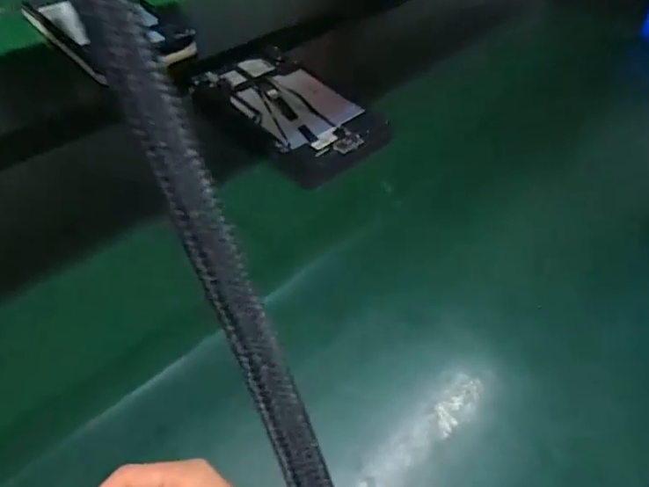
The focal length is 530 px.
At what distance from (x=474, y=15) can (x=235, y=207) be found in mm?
647

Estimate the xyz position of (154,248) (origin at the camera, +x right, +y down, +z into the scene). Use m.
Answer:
(-0.185, 0.005, 0.581)

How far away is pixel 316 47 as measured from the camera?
3.384 feet

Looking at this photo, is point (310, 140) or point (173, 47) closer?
point (310, 140)

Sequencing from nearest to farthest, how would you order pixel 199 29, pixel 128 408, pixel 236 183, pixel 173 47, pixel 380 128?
1. pixel 128 408
2. pixel 236 183
3. pixel 380 128
4. pixel 173 47
5. pixel 199 29

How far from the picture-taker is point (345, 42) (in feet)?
3.374

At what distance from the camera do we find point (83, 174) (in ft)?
2.238

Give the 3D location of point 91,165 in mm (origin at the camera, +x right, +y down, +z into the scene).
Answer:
(-300, -100, 688)

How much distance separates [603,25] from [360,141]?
63.0 centimetres

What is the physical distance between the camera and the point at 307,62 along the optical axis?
3.422ft

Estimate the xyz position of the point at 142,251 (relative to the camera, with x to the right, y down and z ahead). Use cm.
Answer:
(-19.3, 0.9, 56.8)

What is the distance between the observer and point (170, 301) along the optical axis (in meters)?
0.562

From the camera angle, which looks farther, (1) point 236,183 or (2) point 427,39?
(2) point 427,39

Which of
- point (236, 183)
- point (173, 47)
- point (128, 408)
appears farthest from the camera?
point (173, 47)

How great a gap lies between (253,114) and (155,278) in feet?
0.846

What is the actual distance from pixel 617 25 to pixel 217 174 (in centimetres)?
82.3

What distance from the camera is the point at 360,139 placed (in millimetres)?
675

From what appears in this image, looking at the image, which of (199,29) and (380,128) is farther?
(199,29)

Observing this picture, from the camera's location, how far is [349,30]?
101.7 centimetres

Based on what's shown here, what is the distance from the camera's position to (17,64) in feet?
2.482

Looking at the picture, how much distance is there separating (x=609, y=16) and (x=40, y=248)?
3.357ft

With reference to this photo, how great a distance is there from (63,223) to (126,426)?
0.304m

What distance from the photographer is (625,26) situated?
0.995 metres
